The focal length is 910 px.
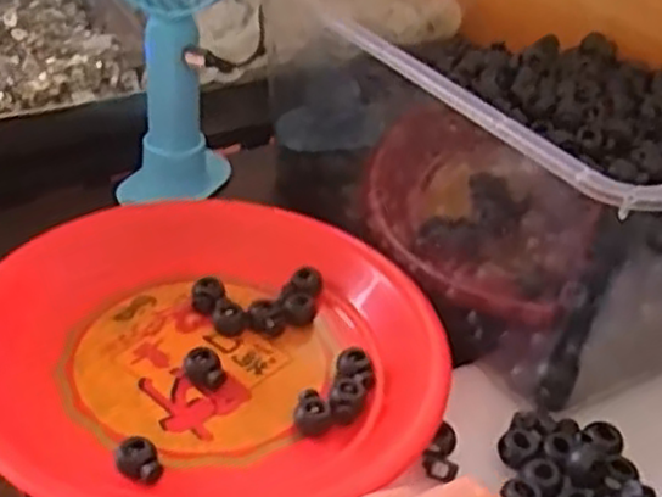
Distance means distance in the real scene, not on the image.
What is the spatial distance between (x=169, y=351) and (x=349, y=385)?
0.303 feet

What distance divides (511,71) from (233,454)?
0.289 metres

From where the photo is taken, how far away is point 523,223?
1.600 feet

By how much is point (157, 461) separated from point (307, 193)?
233 millimetres

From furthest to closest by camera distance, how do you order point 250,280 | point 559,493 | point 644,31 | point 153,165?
point 644,31 → point 153,165 → point 250,280 → point 559,493

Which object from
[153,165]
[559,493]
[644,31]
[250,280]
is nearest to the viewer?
[559,493]

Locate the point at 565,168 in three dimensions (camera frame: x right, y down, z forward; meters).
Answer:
(0.088, -0.031, 0.358)

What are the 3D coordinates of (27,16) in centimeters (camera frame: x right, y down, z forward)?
(-25.4, -19.5, 73.0)

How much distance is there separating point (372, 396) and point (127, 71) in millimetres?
347

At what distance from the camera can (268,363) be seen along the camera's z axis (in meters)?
0.455

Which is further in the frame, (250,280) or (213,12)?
(213,12)

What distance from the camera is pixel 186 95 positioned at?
0.542 meters

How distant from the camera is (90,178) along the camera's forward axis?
59.0 cm

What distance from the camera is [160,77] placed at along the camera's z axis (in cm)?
53.3

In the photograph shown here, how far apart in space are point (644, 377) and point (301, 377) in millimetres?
167

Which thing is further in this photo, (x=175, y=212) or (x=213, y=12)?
(x=213, y=12)

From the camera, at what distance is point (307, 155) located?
1.935 ft

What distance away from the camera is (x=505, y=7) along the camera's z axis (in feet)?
2.408

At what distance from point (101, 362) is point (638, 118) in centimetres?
33.4

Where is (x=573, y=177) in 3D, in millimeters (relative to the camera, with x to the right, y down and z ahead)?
(90, -27, 357)

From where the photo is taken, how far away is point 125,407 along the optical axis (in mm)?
422

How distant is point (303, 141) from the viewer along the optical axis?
0.597 metres

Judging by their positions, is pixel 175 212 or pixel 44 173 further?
pixel 44 173
